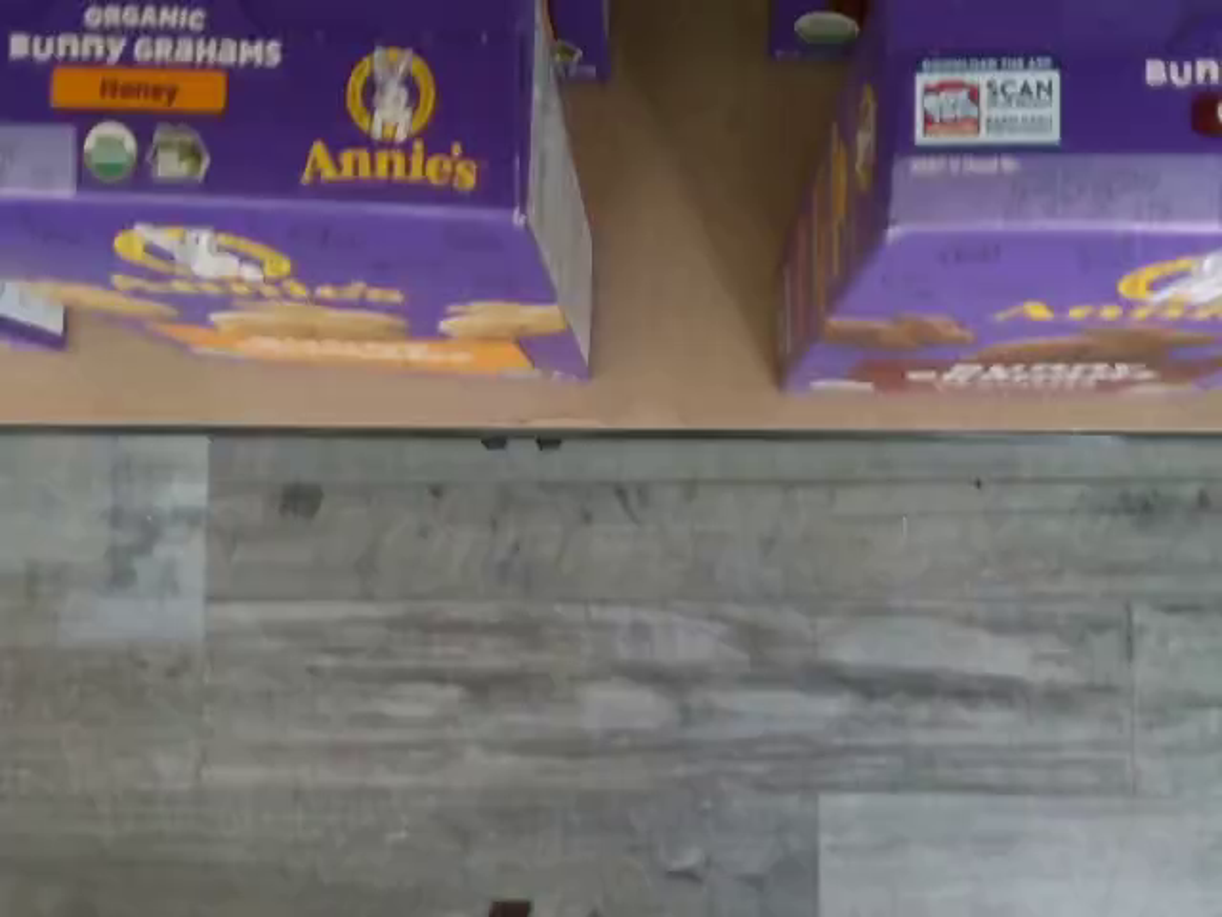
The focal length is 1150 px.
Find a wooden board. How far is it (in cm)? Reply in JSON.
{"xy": [697, 144], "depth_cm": 40.7}
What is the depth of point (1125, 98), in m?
0.200
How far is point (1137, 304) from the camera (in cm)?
24.9
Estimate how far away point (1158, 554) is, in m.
0.460
